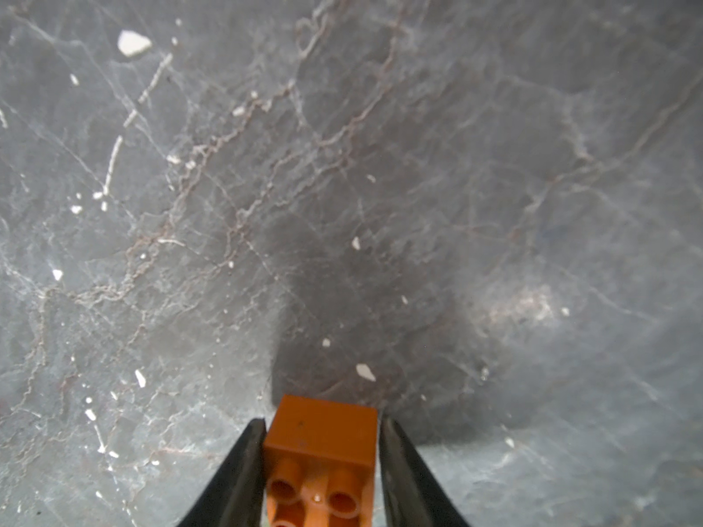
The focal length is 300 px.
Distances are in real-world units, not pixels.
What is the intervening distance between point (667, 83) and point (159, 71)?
11.2 cm

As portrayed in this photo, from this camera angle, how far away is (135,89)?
74 millimetres

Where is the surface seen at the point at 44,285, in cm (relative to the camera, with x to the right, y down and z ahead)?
(-11.1, 0.7, 9.7)

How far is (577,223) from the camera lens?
0.073 meters

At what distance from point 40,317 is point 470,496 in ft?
0.546

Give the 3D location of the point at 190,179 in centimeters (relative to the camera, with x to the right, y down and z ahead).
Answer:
(-4.6, -2.2, 8.0)

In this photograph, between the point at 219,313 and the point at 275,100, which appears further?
the point at 219,313

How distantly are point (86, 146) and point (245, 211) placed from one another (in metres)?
0.051

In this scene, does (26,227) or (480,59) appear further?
(26,227)

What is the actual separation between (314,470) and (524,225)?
8.0cm

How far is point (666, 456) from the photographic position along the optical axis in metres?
0.089

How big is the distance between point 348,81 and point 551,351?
83 mm

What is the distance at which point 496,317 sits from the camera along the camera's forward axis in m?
0.082

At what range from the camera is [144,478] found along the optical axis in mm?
123

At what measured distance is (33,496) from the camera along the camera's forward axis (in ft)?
0.461

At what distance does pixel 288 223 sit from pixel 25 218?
0.302 ft

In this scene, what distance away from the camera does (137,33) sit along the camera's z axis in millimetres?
70

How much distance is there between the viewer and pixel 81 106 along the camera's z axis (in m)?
0.077

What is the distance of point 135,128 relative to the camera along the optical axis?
7.7 centimetres

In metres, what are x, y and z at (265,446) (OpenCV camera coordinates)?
(-0.024, 0.047, 0.079)

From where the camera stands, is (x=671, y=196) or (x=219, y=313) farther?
(x=219, y=313)
